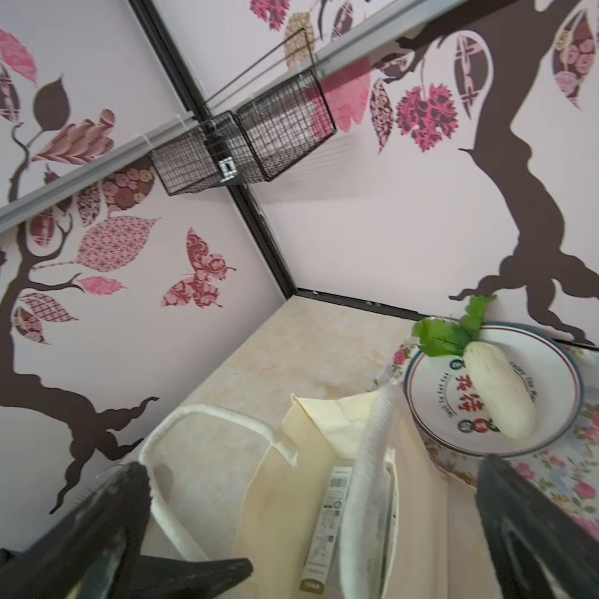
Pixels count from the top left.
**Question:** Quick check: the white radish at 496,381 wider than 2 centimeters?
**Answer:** yes

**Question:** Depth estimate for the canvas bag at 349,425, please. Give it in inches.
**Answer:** The depth is 13.9 inches.

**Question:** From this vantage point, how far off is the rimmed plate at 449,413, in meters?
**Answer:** 0.427 meters, roughly.

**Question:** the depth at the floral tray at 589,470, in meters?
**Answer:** Roughly 0.326 meters.

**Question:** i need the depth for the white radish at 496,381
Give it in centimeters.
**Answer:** 38.6 centimeters or so.

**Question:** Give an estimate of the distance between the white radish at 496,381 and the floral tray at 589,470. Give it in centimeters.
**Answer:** They're about 10.6 centimeters apart.

